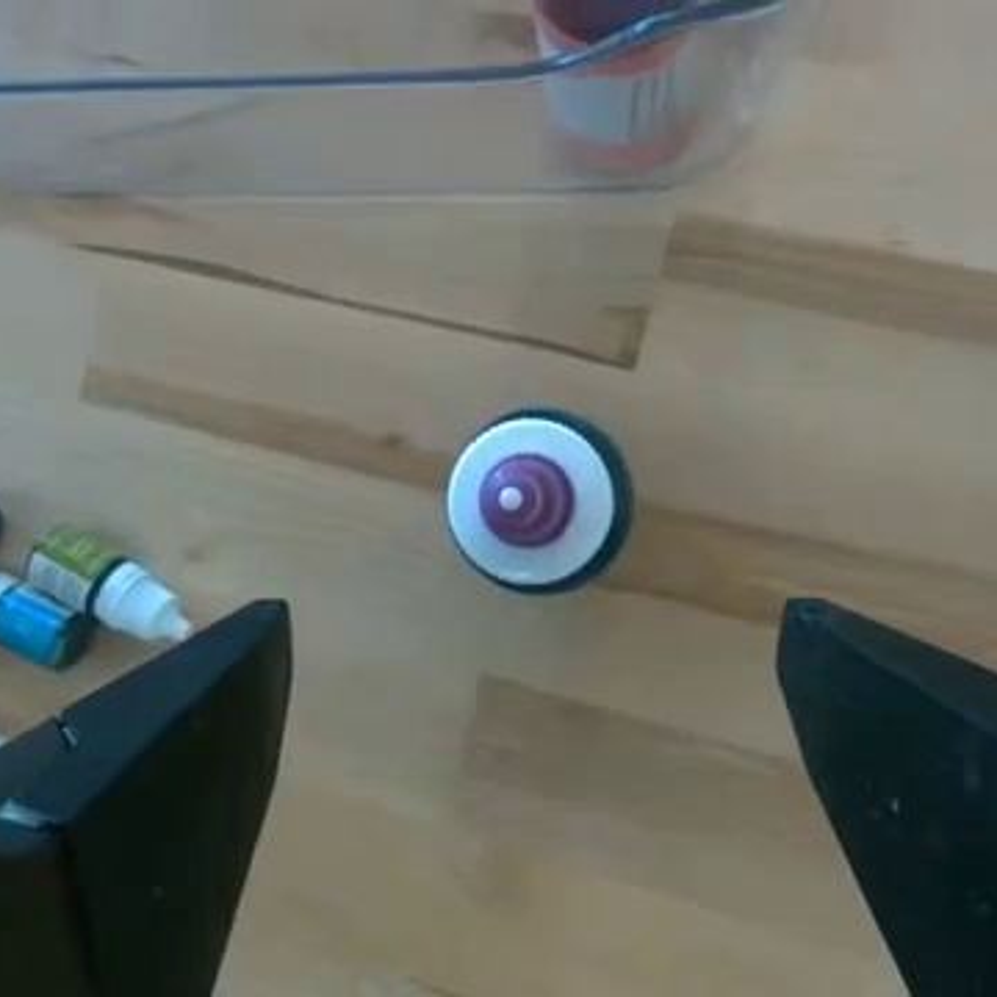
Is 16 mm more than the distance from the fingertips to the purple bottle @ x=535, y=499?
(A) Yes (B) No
B
